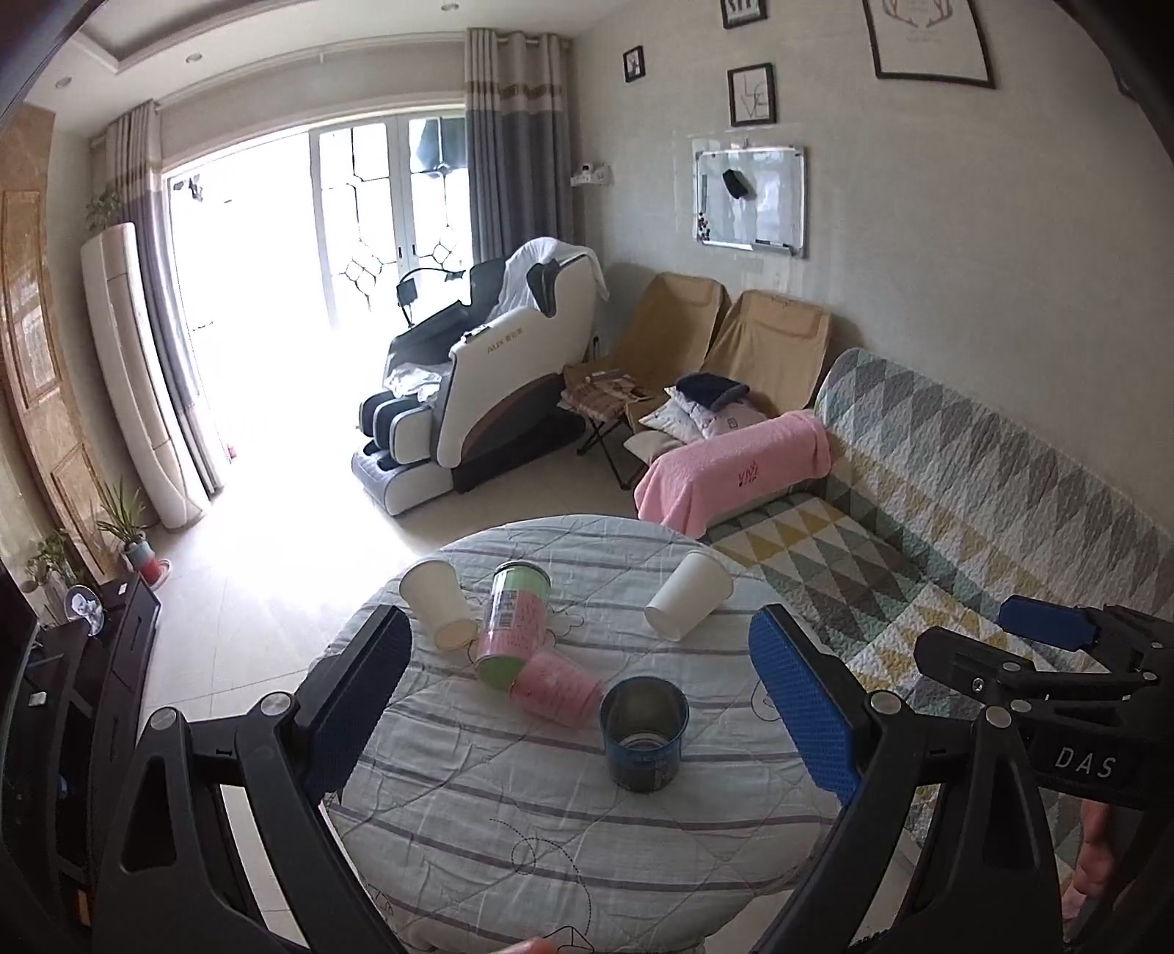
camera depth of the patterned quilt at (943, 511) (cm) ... 91
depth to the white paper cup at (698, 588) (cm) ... 47
